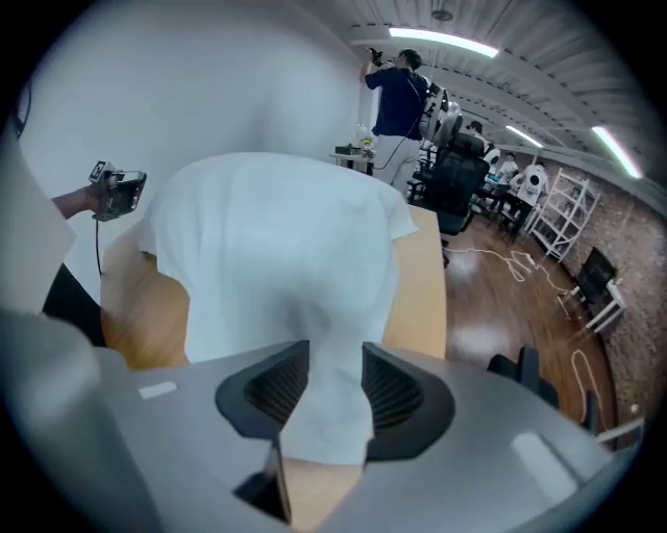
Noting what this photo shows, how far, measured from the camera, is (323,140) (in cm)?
213.4

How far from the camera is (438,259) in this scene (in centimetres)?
32.3

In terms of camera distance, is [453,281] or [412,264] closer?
[412,264]

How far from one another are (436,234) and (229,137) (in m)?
1.634

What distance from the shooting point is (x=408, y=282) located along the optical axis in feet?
0.918

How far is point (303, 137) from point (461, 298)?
8.451 feet

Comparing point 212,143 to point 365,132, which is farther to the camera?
point 365,132

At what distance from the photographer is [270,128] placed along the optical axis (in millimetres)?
1258

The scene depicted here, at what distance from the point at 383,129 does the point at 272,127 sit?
1.126 metres

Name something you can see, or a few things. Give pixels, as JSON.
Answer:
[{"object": "cloth", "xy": [272, 250]}]

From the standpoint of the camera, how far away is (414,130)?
3.060 ft

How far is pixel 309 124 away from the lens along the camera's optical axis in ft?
5.571

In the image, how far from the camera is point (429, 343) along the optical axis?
203 mm

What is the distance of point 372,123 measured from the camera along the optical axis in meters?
3.017

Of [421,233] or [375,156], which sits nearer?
[421,233]

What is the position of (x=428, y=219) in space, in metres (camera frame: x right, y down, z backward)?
(0.311, -0.156, -0.454)

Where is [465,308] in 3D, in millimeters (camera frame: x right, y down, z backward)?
(1102, 345, -1063)

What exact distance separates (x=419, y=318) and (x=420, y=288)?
6.1 centimetres
